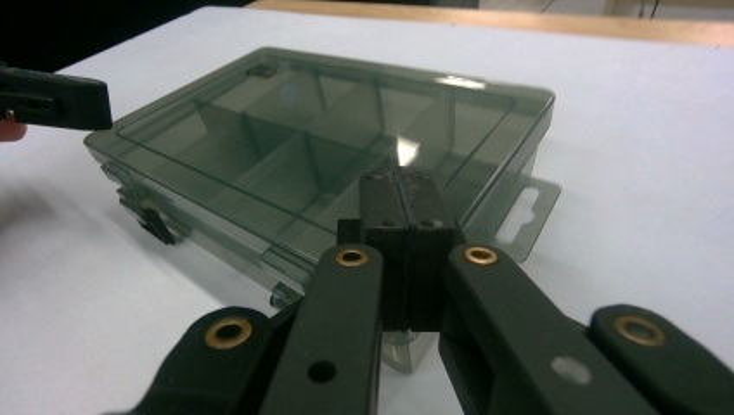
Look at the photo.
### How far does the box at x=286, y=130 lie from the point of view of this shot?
19.3 cm

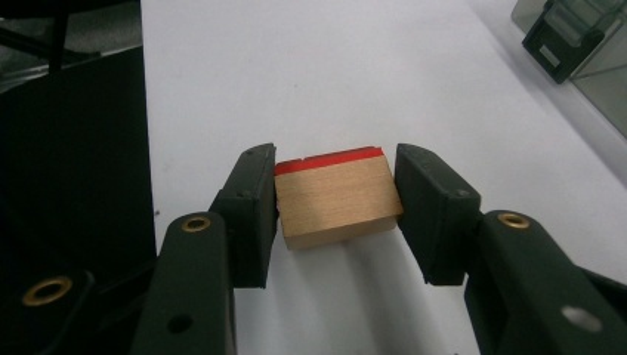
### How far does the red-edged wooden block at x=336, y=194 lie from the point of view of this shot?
9.3 cm

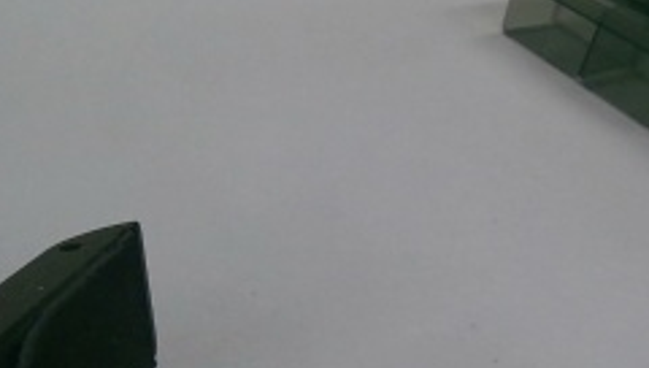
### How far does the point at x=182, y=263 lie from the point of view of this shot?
18.3 cm

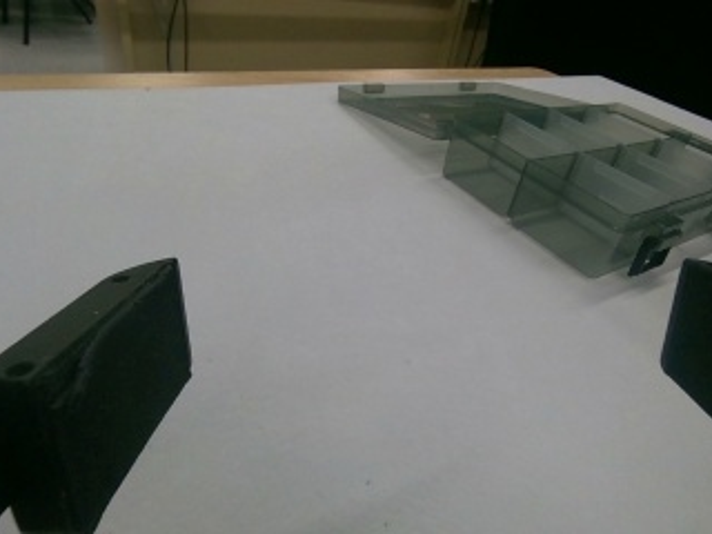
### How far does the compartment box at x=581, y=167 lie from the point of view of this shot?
28.5 cm

